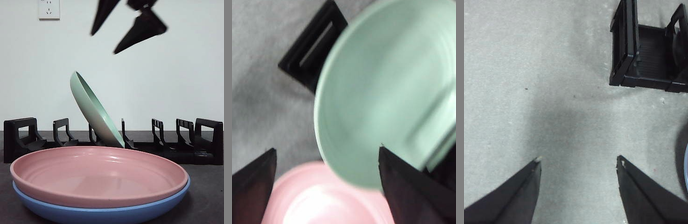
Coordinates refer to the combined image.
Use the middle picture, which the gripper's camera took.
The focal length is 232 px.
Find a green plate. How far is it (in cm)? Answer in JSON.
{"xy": [399, 79], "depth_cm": 24.8}
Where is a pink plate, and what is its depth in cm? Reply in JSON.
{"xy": [322, 199], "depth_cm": 32.8}
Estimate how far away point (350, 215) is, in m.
0.31
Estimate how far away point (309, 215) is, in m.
0.33
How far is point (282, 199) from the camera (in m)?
0.34
